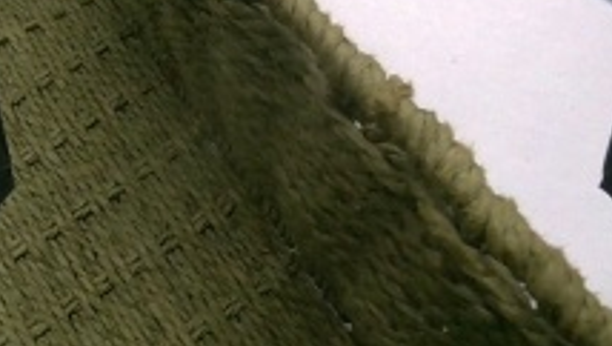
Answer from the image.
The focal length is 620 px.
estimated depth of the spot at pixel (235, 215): 20.1 cm
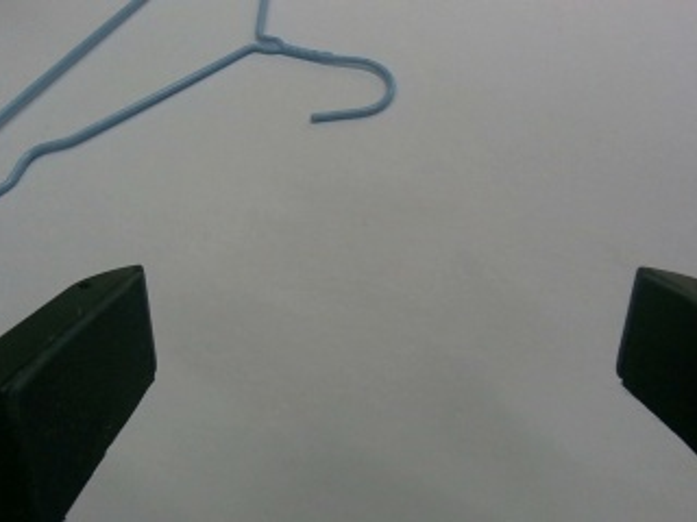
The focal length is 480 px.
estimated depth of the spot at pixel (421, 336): 19.9 cm
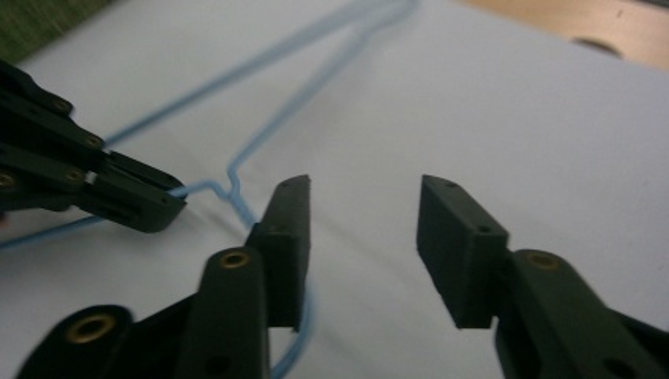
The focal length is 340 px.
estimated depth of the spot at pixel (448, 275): 8.3 cm
